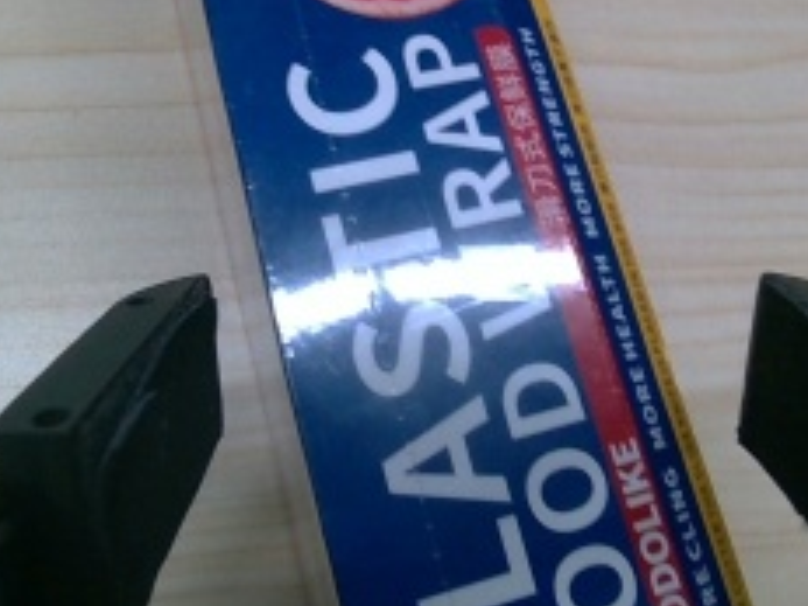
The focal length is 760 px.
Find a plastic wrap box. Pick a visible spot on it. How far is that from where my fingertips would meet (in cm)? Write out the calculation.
Where the fingertips would meet: pixel (474, 324), depth ≈ 11.4 cm
Plastic wrap box: pixel (456, 274), depth ≈ 9.3 cm
Ahead = object depth - fingertip depth = 9.3 - 11.4 = -2.1 cm
Right of the fingertips ≈ -0.4 cm
Down from the fingertips ≈ -0.7 cm
Total distance = √(ahead² + right² + down²) = √((-2.1)² + (-0.4)² + (-0.7)²) = 2.2 cm
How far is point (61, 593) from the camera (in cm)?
6.7
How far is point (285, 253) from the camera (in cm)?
9.1
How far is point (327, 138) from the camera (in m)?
0.095
